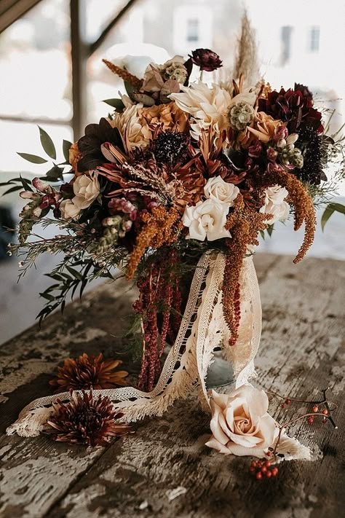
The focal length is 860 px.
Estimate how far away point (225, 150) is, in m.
1.098
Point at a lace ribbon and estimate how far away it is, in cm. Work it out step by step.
Position in the image: (183, 350)
Opposite edges: (9, 433), (258, 297)
Apparent size = sqrt((258 - 9)^2 + (433 - 297)^2) = 284 px
Physical size ≈ 38.5 cm
Distance = focal length * physical size / apparent size = 860 * 38.5 / 284 = 116.6 cm
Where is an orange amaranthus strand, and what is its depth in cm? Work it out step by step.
Position in the image: (236, 255)
Opposite edges: (231, 344), (242, 197)
Apparent size = sqrt((242 - 231)^2 + (344 - 197)^2) = 147 px
Physical size ≈ 18.7 cm
Distance = focal length * physical size / apparent size = 860 * 18.7 / 147 = 109.4 cm
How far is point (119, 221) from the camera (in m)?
1.042
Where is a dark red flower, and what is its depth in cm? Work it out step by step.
Position in the image: (85, 420)
Opposite edges: (49, 417), (129, 427)
Apparent size = sqrt((129 - 49)^2 + (427 - 417)^2) = 81 px
Physical size ≈ 10.2 cm
Distance = focal length * physical size / apparent size = 860 * 10.2 / 81 = 108.3 cm
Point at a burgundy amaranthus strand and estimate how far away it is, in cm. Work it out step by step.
Position in the image: (149, 309)
Opposite edges: (146, 390), (167, 254)
Apparent size = sqrt((167 - 146)^2 + (390 - 254)^2) = 138 px
Physical size ≈ 18.5 cm
Distance = focal length * physical size / apparent size = 860 * 18.5 / 138 = 115.3 cm
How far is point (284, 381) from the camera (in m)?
1.257
